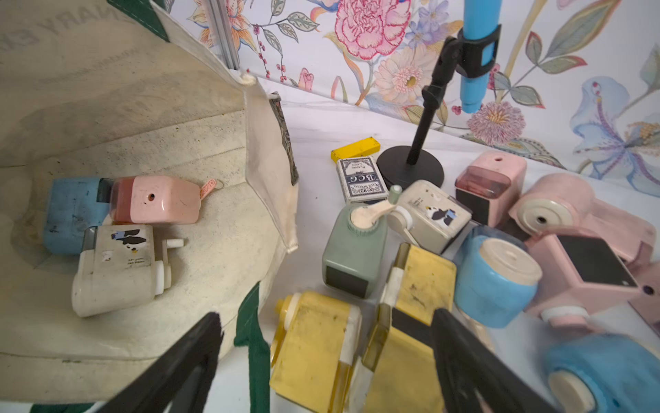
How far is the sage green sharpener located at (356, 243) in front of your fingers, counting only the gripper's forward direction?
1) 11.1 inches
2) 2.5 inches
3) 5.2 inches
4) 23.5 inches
3)
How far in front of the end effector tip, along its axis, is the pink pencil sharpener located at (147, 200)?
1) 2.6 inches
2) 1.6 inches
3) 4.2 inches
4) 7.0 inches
4)
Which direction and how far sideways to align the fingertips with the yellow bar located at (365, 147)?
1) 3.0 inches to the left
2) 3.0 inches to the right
2)
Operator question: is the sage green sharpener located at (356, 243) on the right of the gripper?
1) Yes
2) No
1)
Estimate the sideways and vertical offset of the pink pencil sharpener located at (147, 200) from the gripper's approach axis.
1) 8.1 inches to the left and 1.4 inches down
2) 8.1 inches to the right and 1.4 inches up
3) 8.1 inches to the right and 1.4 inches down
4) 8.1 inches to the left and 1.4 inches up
1)
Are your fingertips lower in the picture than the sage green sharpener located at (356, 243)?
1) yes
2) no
1)
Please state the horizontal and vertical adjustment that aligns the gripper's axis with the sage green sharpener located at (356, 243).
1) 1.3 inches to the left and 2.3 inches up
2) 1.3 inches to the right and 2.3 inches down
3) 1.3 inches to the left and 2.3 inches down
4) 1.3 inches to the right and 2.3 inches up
2)
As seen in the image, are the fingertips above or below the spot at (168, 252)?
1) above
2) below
2)
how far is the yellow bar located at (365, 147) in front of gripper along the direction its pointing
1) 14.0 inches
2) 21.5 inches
1)
